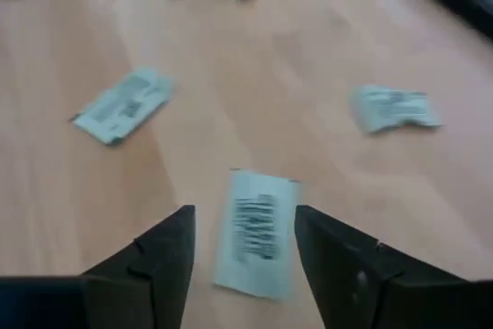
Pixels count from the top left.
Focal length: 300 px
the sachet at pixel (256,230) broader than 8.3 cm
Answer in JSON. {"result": false}
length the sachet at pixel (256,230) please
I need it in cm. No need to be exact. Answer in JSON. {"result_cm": 6}
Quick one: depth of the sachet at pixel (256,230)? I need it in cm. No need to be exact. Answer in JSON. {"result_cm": 14}
